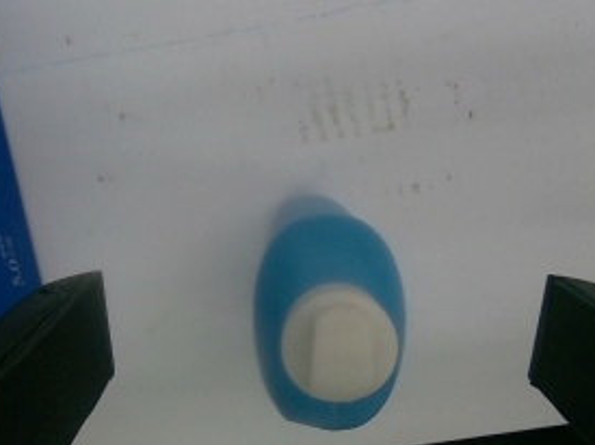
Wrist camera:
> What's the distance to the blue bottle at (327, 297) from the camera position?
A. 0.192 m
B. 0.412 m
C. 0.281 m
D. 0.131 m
D. 0.131 m
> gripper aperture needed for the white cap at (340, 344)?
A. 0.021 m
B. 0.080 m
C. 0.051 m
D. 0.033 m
D. 0.033 m
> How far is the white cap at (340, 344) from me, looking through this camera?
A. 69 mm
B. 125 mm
B. 125 mm
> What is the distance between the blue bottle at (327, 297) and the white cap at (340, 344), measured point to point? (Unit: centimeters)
1.4 cm.
